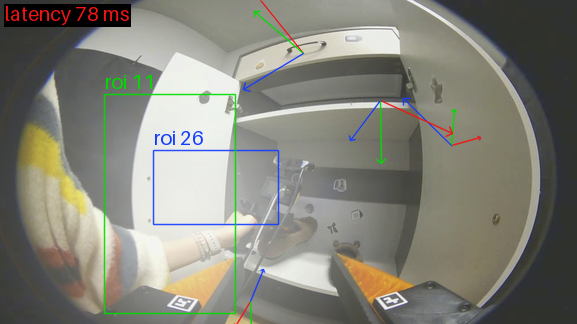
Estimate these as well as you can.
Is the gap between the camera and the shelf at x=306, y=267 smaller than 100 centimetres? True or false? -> true
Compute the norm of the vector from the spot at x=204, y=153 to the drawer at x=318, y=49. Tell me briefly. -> Estimated: 44.1 centimetres.
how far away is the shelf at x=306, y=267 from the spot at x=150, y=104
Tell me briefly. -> Straight line: 60.1 centimetres.
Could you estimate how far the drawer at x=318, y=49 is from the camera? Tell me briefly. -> Roughly 39.9 centimetres from the viewpoint.
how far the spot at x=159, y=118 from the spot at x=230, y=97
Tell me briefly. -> Around 23.2 centimetres, point to point.
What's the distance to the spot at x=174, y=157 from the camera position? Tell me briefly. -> 34.0 centimetres from the camera.
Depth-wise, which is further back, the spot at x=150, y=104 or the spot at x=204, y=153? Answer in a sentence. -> The spot at x=204, y=153 is deeper.
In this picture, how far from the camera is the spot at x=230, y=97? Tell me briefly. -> Roughly 47.8 centimetres from the viewpoint.
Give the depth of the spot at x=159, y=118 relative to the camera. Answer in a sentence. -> That's 30.0 centimetres.
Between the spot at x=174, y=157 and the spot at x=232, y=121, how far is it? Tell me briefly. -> Close to 21.5 centimetres.
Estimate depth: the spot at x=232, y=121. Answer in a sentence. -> The spot at x=232, y=121 sits about 49.5 centimetres away.
